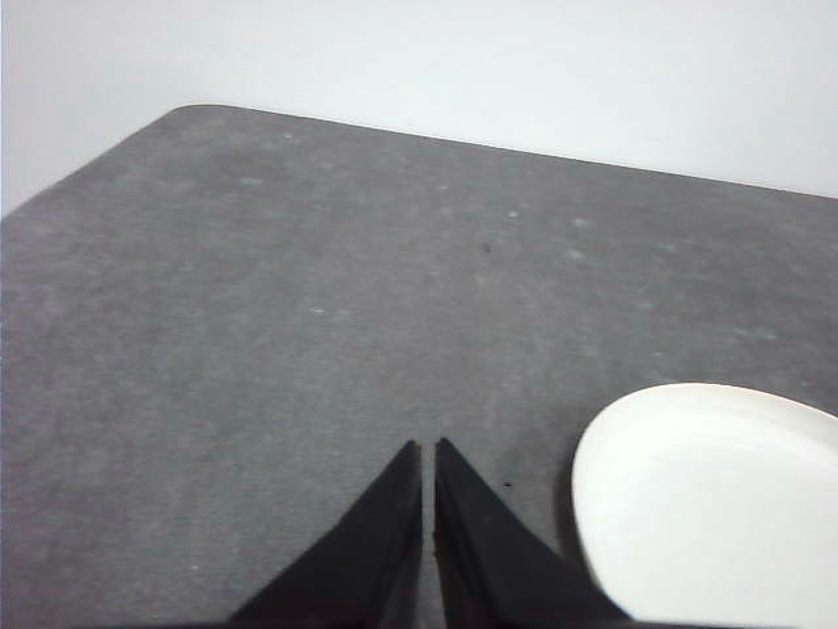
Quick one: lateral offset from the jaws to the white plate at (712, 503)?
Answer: Right: 13.4 cm
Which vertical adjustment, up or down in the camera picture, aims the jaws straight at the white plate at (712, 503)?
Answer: Down
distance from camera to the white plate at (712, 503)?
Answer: About 28.4 cm
